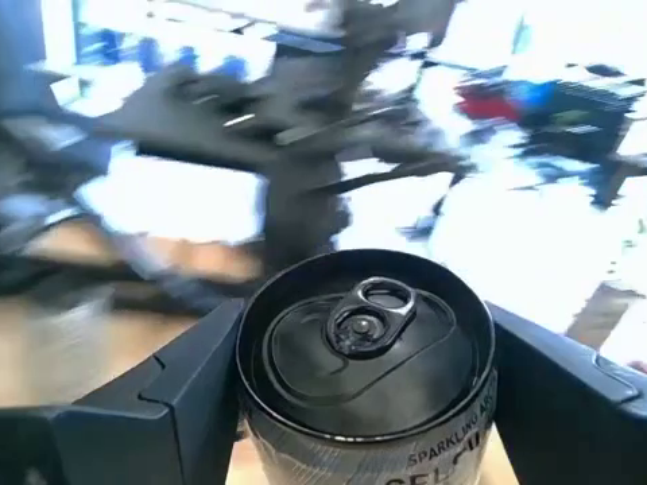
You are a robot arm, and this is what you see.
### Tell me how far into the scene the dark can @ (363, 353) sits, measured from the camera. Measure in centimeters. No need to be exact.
About 9 centimeters.

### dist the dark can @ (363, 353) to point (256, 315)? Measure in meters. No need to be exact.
Just about 0.03 meters.

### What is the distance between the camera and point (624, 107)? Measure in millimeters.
Roughly 2184 millimeters.

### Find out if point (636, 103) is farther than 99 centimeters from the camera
Yes.

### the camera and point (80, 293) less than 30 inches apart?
Yes.

